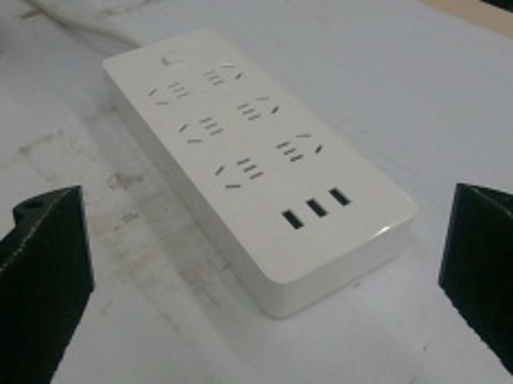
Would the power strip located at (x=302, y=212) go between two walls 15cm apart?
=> Yes
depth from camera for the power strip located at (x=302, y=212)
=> Depth: 22.4cm.
